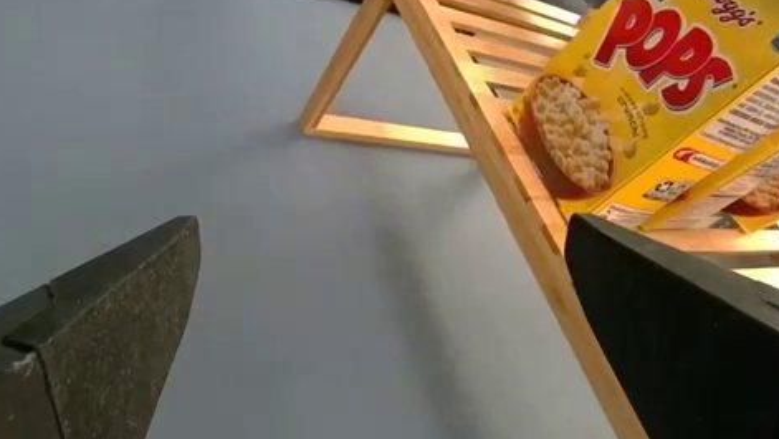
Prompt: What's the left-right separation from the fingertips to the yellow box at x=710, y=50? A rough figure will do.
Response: 120 millimetres right

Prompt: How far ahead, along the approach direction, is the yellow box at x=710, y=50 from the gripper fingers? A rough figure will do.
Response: 96 millimetres

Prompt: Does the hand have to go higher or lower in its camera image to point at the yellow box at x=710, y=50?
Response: up

